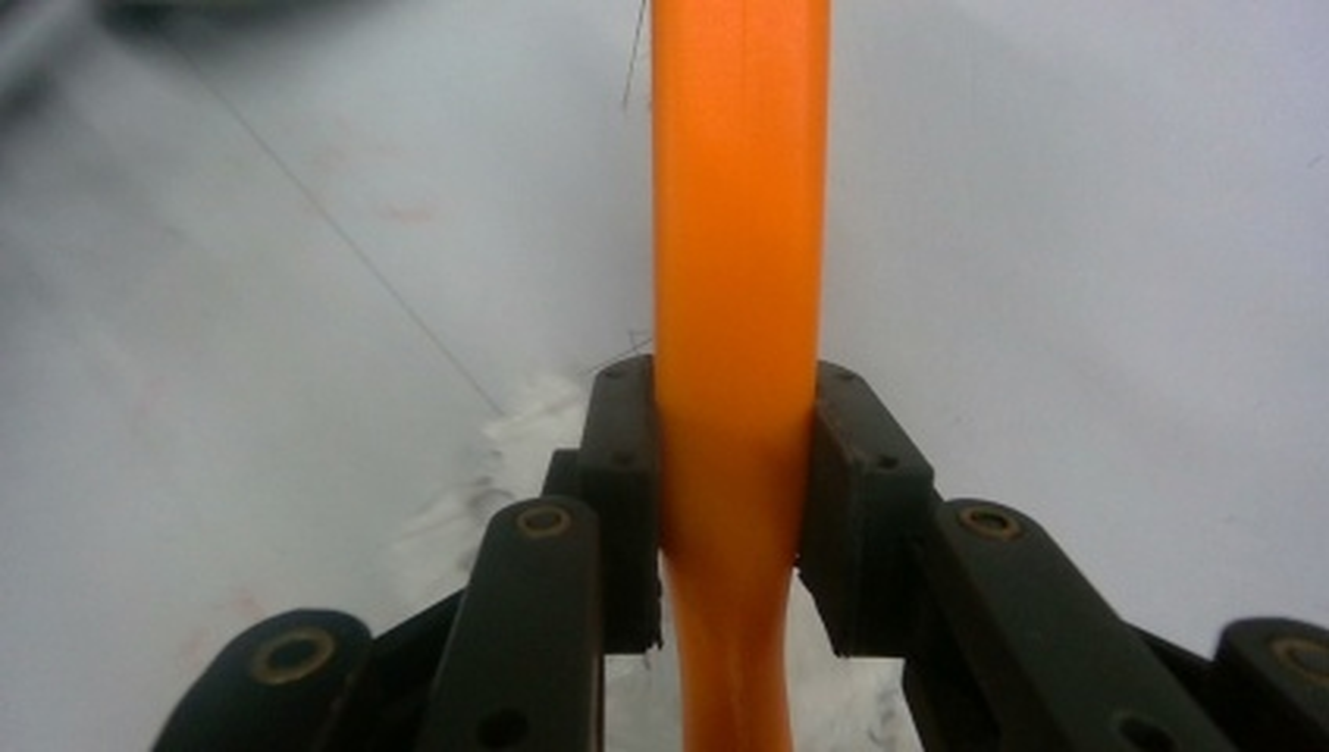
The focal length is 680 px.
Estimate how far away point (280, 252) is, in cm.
22.1
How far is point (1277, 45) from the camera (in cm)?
17.9
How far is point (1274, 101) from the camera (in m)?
0.176
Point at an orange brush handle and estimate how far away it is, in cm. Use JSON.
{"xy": [741, 48], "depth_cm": 7.8}
